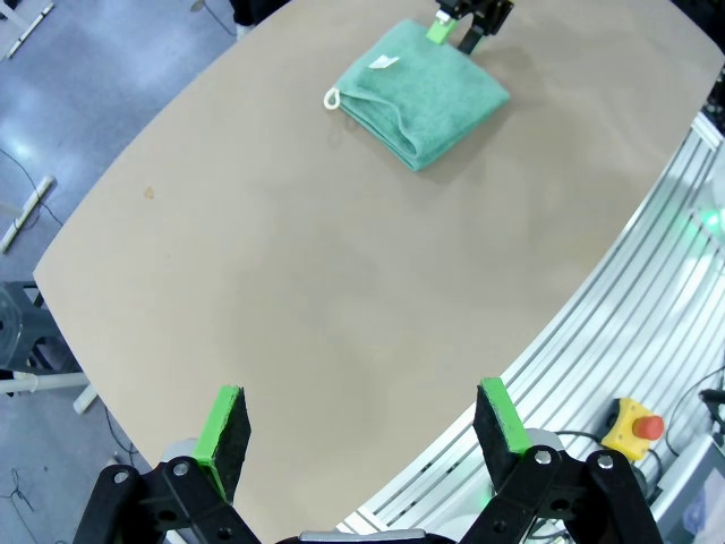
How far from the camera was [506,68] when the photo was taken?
0.502 meters

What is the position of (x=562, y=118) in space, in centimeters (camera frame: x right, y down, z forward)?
(27.3, -21.9, 48.5)

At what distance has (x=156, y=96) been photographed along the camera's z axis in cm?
157.2

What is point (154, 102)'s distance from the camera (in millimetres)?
1569

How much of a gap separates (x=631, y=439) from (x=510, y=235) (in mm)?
363

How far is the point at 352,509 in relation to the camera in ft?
1.458

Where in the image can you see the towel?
(419, 93)

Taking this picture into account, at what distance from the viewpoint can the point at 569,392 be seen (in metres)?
0.569

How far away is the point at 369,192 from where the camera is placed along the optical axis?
49.5cm

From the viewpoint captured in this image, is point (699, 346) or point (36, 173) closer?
point (699, 346)

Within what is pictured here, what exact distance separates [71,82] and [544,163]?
2.363m

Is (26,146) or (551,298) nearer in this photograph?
(551,298)

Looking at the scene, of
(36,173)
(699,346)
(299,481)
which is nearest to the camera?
(299,481)

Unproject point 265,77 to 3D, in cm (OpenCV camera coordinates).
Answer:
(-13.9, -29.0, 53.3)

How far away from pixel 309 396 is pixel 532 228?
0.336m

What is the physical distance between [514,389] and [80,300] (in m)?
0.670

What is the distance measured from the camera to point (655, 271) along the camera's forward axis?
0.577 meters

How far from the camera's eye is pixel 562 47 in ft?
1.639
